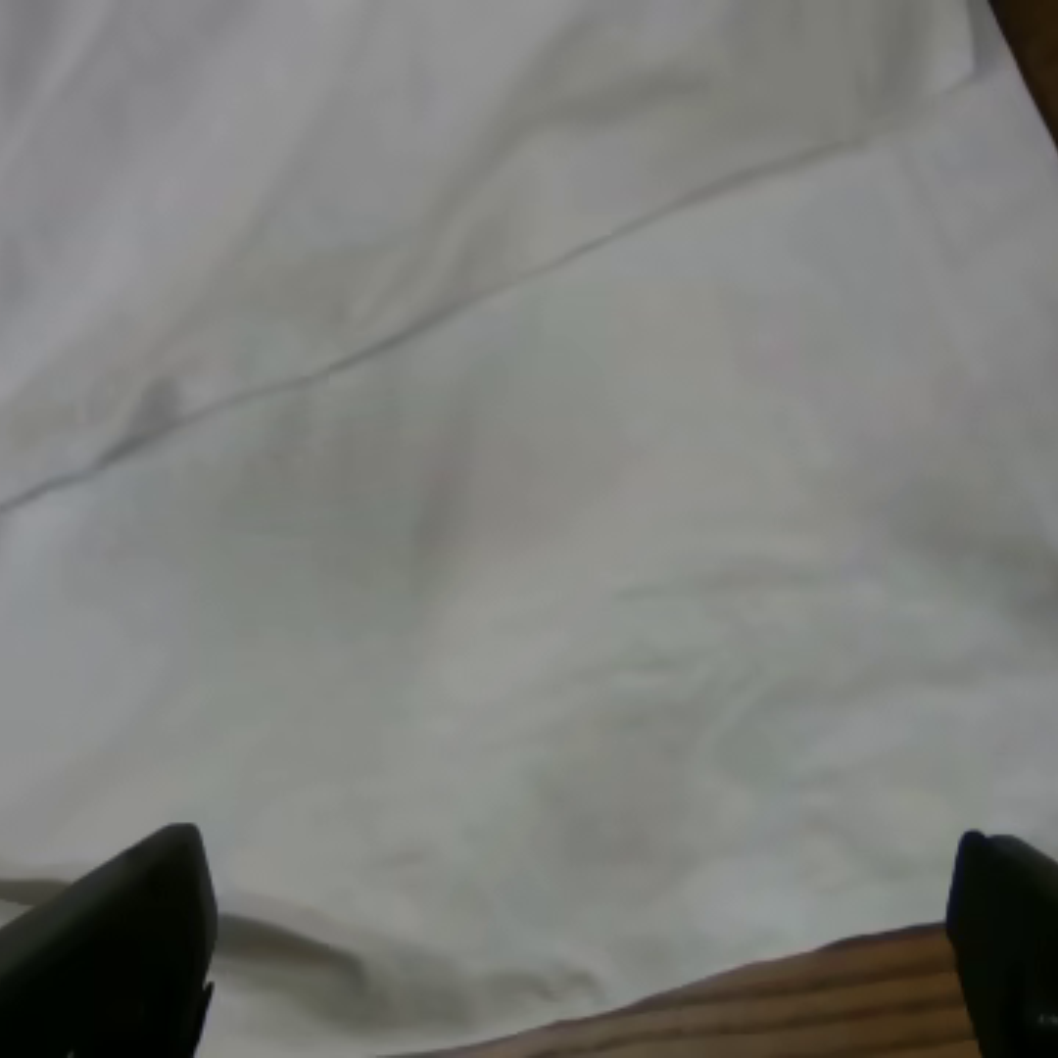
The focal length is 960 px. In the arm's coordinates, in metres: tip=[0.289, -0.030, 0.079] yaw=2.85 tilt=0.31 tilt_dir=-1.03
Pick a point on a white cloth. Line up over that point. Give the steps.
White cloth: at (674, 589)
Spot straight below the gripper: (715, 607)
Gap right in the image ≈ -0.008 m
Gap up in the image ≈ 0.003 m
Image right, in the arm's axes = (cos(yaw), sin(yaw)) = (cos(2.85), sin(2.85)) = (-0.958, 0.287)
Image up, in the arm's axes = (-sin(yaw), cos(yaw)) = (-0.287, -0.958)
Move = gap right × image right + gap up × image up = -0.008 × (-0.958, 0.287) + 0.003 × (-0.287, -0.958) = (0.007, -0.005) m
New position = tip + move = (0.289, -0.030) + (0.007, -0.005) = (0.296, -0.035) m
Distance to move = √(0.007² + (-0.005)²) = 0.009 m
Already lined up (within 0.02 m)? 0.009 < 0.02, so yes
